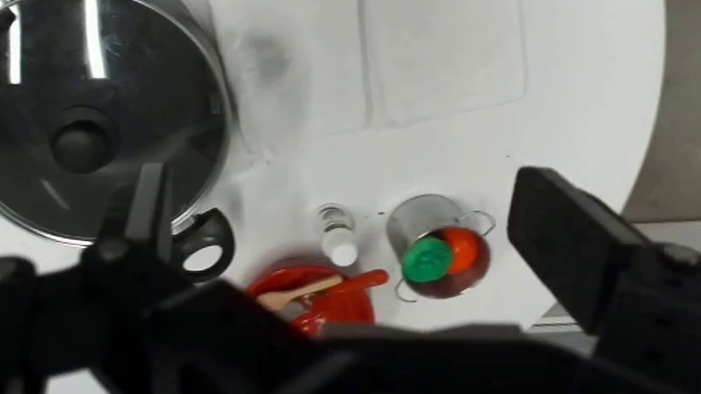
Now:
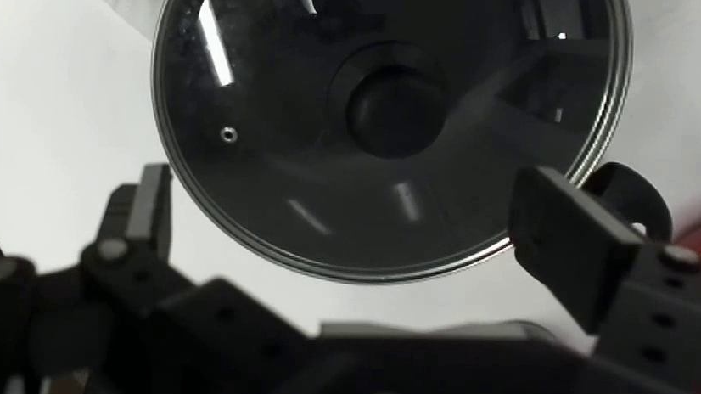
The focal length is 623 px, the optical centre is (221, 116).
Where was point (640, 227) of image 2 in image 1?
[219, 250]
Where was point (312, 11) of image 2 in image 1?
[55, 74]
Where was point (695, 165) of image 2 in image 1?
[292, 222]
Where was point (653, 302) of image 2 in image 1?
on the gripper
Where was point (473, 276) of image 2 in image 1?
hidden
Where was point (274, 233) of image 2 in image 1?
[3, 195]
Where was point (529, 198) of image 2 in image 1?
on the gripper
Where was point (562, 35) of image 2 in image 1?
[197, 130]
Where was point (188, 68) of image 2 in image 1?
out of view
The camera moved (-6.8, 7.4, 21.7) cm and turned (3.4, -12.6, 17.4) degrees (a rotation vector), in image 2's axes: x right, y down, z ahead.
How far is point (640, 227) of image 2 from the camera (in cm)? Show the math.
Same point in image 1: (219, 250)
Lens distortion: small
Corrected for the turn = (219, 250) rotated by (-3.4, 12.6, -17.4) degrees = (405, 267)
Disparity in x = 405 - 640 = -235 px
Pixels from centre = 405 - 221 = 184 px
Depth = (focal length · move right - pixels from centre · move ahead) / disparity = (623 · (-6.8) - 184 · 21.7) / (-235) = (-4236.4 - 3992.8) / (-235) = -8229.2 / (-235) = 35.0 cm
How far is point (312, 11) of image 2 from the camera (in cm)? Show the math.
Same point in image 1: (55, 74)
Lens distortion: small
Corrected for the turn = (55, 74) rotated by (-3.4, 12.6, -17.4) degrees = (195, 141)
Disparity in y = 141 - 11 = 130 px
Pixels from centre = 141 - 116 = 25 px
Depth = (focal length · move down - pixels from centre · move ahead) / disparity = (623 · 7.4 - 25 · 21.7) / 130 = (4610.2 - 542.5) / 130 = 4067.7 / 130 = 31.3 cm
